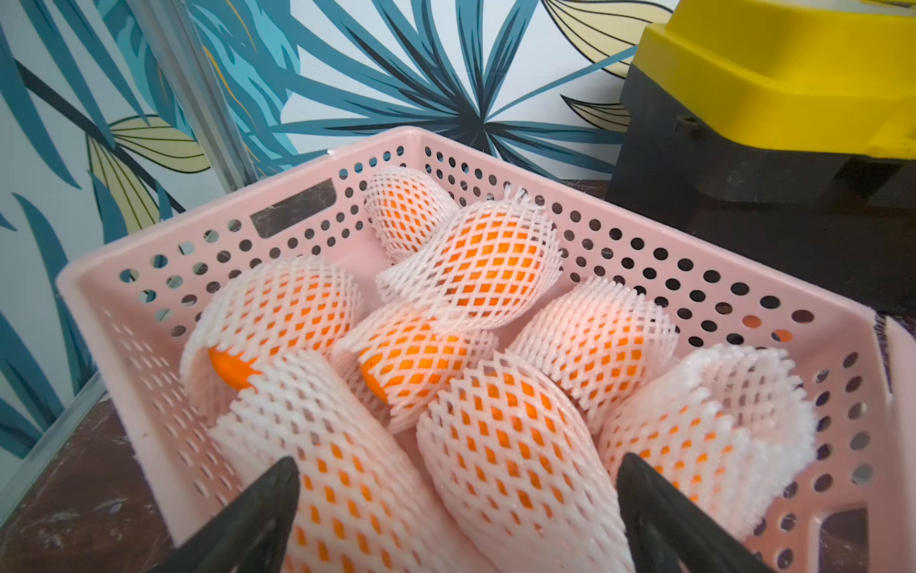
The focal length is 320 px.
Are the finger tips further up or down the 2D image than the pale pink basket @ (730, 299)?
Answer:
Down.
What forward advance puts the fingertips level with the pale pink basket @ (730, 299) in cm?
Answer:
10.4 cm.
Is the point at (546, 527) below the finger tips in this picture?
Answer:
Yes.
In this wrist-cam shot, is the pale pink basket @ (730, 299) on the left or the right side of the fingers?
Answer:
Right.
